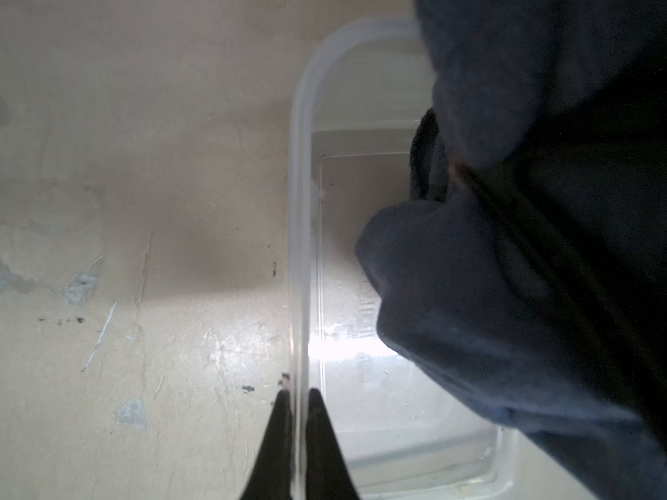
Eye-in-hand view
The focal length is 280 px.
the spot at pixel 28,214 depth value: 11.6 centimetres
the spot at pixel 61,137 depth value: 11.5 centimetres
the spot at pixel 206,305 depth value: 14.3 centimetres
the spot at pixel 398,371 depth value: 17.1 centimetres
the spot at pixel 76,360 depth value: 13.2 centimetres
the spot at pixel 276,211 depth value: 14.4 centimetres
